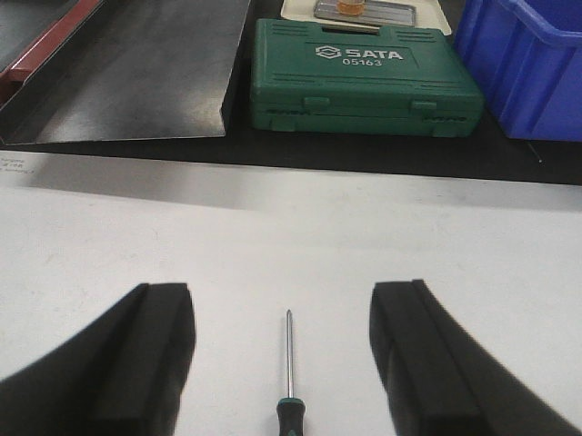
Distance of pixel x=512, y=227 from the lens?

Looks like 621 mm.

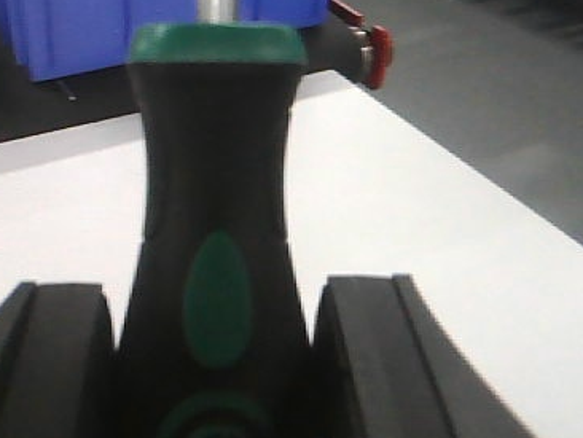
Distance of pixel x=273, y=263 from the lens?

Looks like 104 mm.

